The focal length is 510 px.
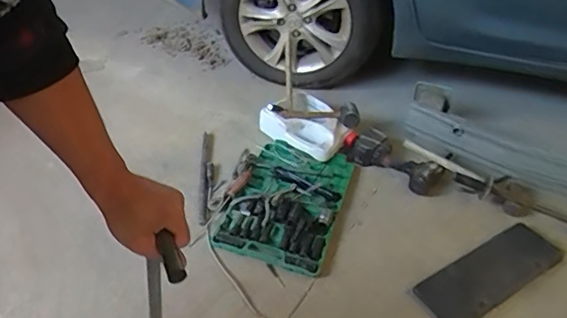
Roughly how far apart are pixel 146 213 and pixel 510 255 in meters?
1.108

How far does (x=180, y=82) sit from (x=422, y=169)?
1.027 m

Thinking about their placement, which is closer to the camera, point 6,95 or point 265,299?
point 6,95

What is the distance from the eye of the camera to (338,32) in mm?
1793

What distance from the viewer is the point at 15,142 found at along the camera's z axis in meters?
1.423

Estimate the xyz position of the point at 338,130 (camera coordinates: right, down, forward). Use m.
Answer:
(0.173, -0.092, 1.650)

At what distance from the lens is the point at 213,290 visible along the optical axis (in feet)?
4.114

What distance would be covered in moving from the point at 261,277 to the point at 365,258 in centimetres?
29.8

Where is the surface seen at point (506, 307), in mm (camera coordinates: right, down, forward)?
(546, 366, 1295)

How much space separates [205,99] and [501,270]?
1.188 m

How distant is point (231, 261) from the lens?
4.359ft

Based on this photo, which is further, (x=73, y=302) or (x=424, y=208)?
(x=424, y=208)

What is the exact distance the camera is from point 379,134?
5.410 ft

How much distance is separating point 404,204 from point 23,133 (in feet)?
3.698

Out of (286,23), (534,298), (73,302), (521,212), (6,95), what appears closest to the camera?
(6,95)

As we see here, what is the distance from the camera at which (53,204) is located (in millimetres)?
1373

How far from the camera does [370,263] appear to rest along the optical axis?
4.584ft

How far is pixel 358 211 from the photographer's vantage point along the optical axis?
1525 mm

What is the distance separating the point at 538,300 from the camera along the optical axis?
1.333m

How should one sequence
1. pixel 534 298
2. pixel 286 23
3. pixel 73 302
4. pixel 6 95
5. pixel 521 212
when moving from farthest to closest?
1. pixel 286 23
2. pixel 521 212
3. pixel 534 298
4. pixel 73 302
5. pixel 6 95

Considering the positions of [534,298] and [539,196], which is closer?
[534,298]

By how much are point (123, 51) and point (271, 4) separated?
30.82 inches

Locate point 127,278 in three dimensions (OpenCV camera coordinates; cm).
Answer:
(-38.9, 29.9, 126.6)
